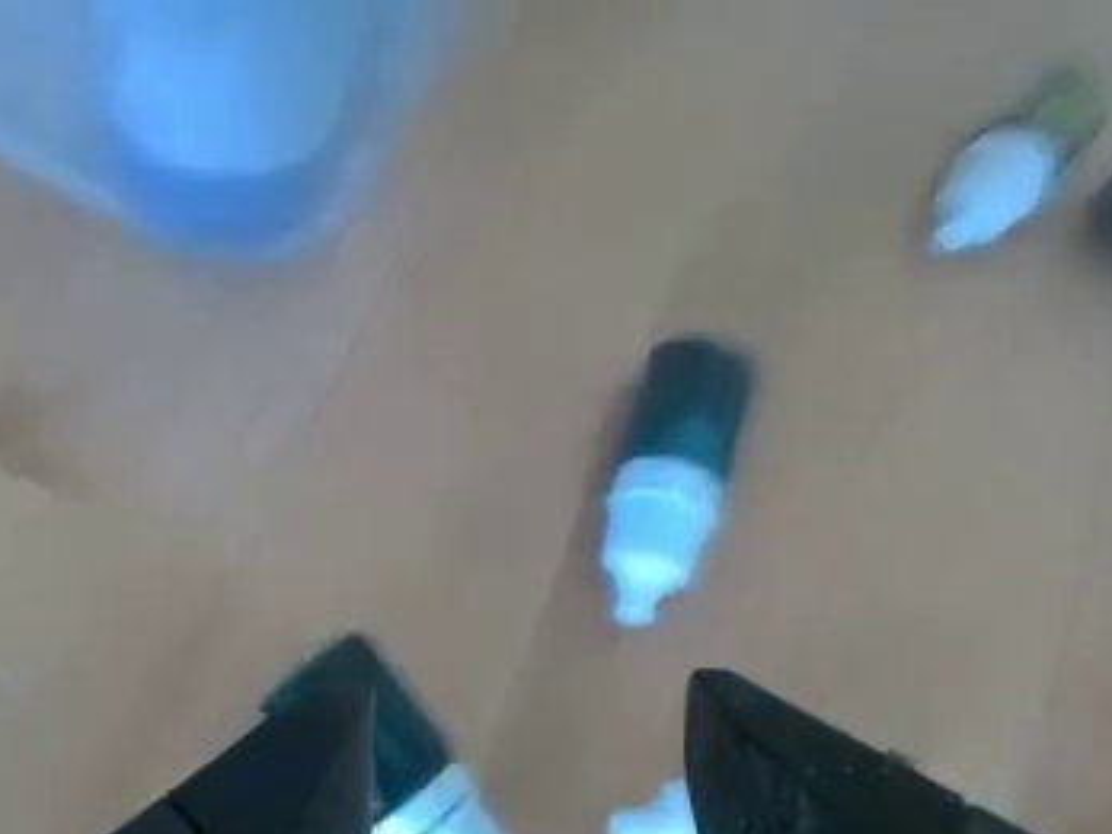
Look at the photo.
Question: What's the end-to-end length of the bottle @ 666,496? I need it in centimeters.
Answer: 5.0

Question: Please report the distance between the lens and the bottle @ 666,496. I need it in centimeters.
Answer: 16.3

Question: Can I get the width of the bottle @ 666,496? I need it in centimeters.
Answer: 1.7

